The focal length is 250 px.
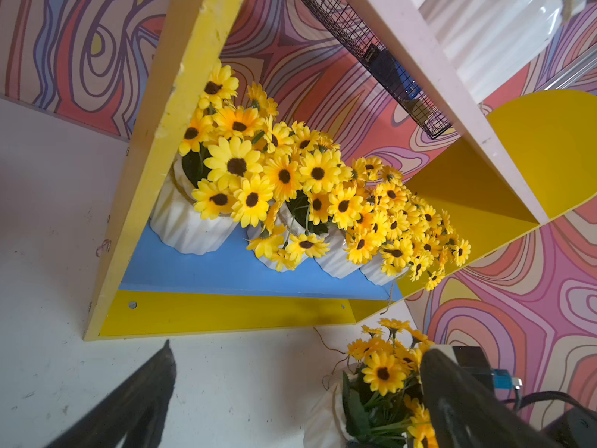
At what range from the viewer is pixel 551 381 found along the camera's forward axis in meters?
0.598

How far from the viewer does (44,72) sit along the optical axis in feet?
1.297

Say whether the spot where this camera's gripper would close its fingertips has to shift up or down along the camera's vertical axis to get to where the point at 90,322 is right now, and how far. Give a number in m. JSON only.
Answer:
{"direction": "down", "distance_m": 0.048}

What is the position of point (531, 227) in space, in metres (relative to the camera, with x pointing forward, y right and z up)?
(0.388, 0.359, -0.005)

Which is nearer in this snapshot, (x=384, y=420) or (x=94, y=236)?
(x=384, y=420)

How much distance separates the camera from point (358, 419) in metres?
0.263

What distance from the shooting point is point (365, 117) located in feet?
2.126

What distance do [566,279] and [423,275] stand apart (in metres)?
0.500

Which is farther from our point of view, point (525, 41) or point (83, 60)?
point (83, 60)

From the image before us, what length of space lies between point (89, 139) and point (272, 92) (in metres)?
0.350

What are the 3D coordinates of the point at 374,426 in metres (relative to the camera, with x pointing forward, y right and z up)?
(0.262, 0.078, -0.195)

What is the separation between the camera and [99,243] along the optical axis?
0.357 meters

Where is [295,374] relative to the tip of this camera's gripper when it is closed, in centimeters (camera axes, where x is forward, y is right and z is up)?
(34.2, -0.5, -19.5)

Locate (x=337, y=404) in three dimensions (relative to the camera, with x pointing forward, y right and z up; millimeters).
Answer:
(280, 43, -187)

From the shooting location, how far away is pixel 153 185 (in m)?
0.145

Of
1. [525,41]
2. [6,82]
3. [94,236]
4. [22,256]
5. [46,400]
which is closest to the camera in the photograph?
[525,41]

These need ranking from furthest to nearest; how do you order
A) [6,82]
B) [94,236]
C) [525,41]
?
1. [6,82]
2. [94,236]
3. [525,41]

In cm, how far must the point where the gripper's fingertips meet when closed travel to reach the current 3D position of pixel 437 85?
15.4

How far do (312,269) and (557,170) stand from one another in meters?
0.398

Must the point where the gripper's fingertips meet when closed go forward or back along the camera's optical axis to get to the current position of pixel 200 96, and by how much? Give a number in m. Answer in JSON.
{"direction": "forward", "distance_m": 0.018}

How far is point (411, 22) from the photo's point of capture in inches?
4.48

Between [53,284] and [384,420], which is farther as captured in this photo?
[53,284]

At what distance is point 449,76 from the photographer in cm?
14.1

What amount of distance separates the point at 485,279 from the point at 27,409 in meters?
0.940

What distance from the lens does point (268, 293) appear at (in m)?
0.322

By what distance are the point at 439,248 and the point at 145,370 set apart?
41.7 centimetres

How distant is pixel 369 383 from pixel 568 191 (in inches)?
15.35
